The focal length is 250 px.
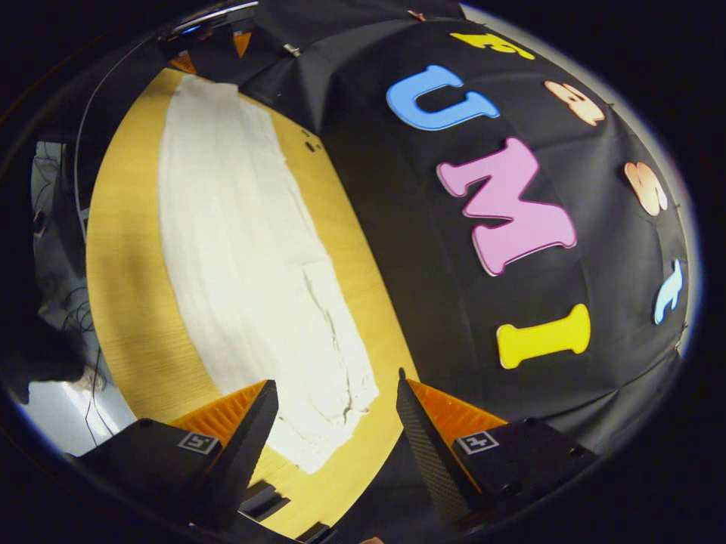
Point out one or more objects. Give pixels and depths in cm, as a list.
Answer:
- cloth [246,242]: 32.6 cm

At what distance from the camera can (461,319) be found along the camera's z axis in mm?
674

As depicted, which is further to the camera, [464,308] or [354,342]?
[464,308]

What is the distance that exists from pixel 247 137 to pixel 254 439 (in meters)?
0.618

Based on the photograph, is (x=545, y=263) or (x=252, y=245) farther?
(x=545, y=263)

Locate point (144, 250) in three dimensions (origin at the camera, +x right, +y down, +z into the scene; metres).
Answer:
(-0.228, -0.029, 0.177)

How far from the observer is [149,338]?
0.500 ft

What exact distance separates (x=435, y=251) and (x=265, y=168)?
53.3 centimetres

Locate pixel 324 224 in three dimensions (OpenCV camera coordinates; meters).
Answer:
(-0.097, -0.140, 0.610)

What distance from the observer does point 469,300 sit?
658 mm

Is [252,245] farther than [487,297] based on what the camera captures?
No

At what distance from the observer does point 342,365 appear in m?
0.413

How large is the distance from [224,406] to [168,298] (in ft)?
0.560

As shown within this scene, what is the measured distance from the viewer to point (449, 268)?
0.688 meters

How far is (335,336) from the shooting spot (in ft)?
1.425

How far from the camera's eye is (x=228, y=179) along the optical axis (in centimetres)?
33.6

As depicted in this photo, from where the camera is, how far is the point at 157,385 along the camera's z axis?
0.137 m

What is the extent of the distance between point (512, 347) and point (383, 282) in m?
0.491
